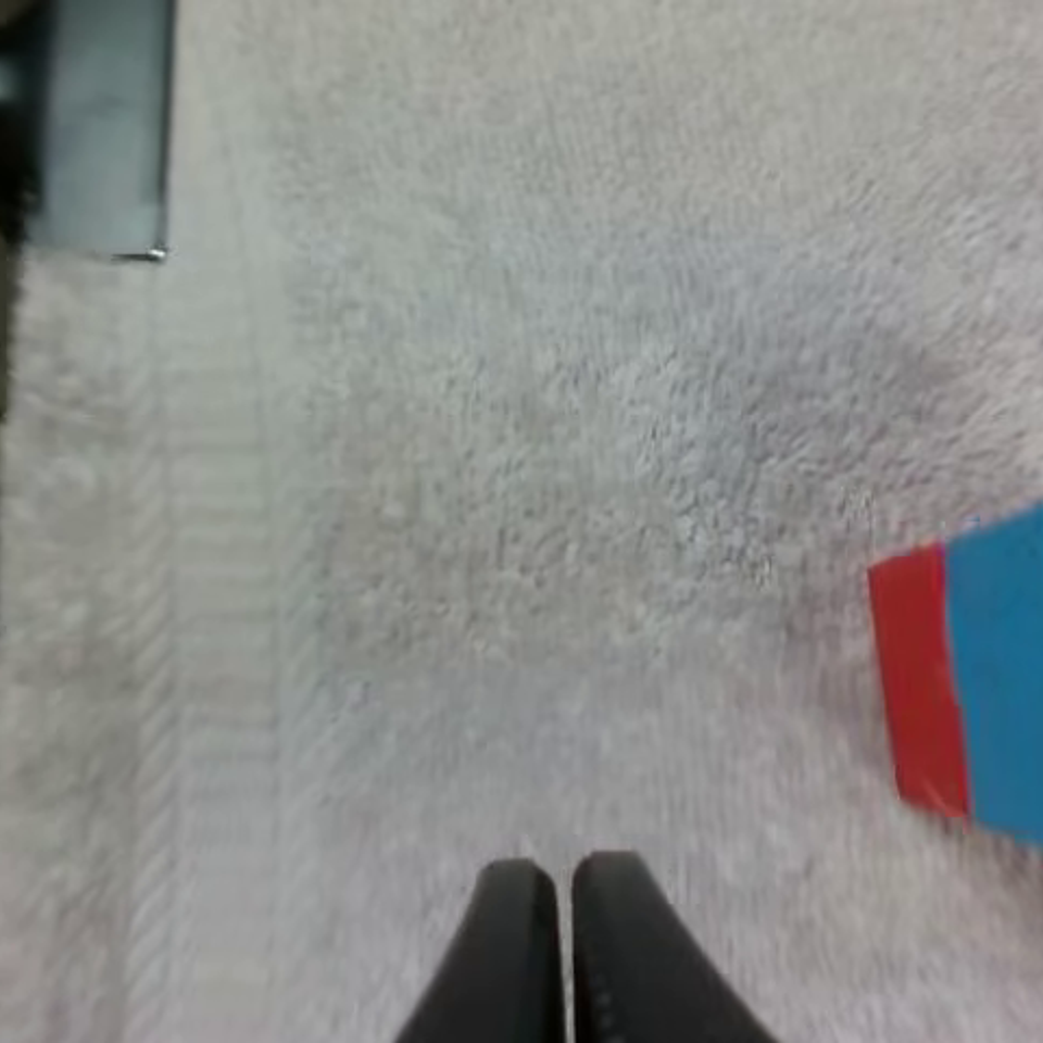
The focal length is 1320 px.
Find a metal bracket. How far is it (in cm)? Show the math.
Location: (94, 120)
Endpoints: (44, 124), (165, 129)
Size in pixels = √((165 − 44)² + (129 − 124)²) = 121 px
Physical size ≈ 2.2 cm
Depth = focal length × physical size / size in pixels = 1320 × 2.2 / 121 = 24.0 cm
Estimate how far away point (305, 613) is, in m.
0.23
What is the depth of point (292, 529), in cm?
23.1
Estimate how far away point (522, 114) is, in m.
0.24
